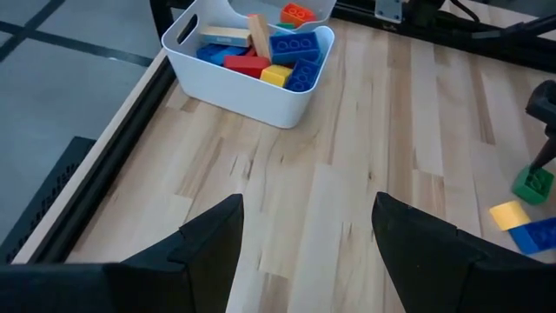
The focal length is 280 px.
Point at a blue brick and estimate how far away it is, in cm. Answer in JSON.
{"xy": [294, 47], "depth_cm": 38.3}
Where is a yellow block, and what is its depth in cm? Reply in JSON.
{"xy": [510, 216], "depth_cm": 34.4}
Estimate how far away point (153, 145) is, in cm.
35.3
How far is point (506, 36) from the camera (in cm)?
49.0
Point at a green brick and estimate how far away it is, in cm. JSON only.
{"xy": [532, 186], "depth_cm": 36.6}
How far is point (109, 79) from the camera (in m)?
1.452
